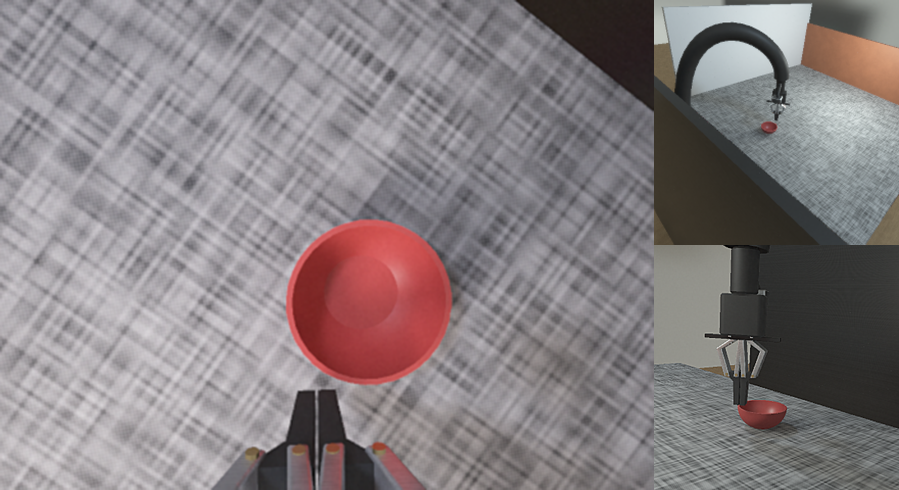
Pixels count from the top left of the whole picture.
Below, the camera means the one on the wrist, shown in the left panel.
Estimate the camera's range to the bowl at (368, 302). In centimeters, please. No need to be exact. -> The camera is 20cm from the bowl at (368, 302).
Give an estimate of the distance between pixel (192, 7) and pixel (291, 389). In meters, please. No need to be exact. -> Around 0.23m, point to point.
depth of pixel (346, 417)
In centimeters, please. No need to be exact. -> Looks like 21cm.
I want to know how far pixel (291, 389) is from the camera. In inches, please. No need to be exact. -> Estimated at 8in.
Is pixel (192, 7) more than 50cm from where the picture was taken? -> No
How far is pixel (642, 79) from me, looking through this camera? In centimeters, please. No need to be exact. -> Around 53cm.
